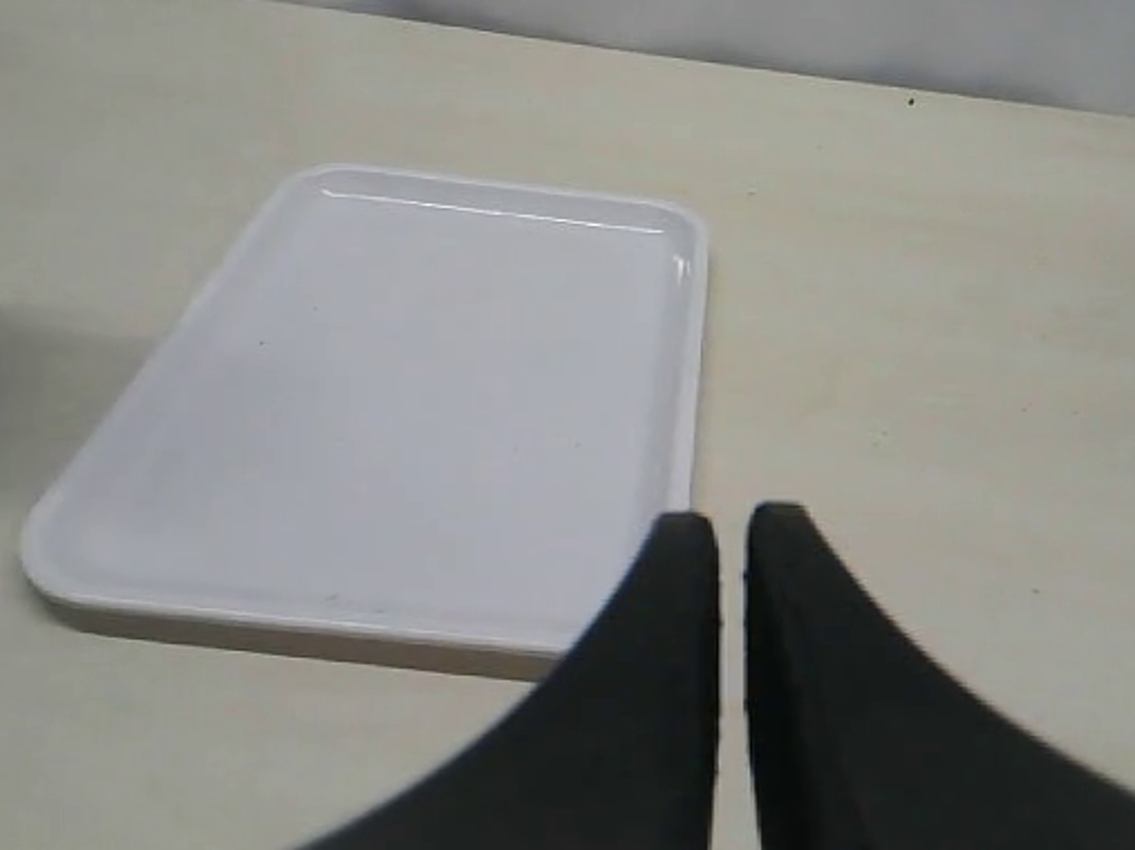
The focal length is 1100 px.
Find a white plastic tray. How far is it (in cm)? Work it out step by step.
Location: (413, 421)
Endpoints: (136, 379), (693, 436)
Size in pixels = sqrt((693 - 136)**2 + (436 - 379)**2) = 560 px
Physical size ~ 19.5 cm
Distance from the camera = focal length * physical size / size in pixels = 1100 * 19.5 / 560 = 38.3 cm
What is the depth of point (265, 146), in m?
0.546
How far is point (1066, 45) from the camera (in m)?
0.673
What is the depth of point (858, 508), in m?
0.388
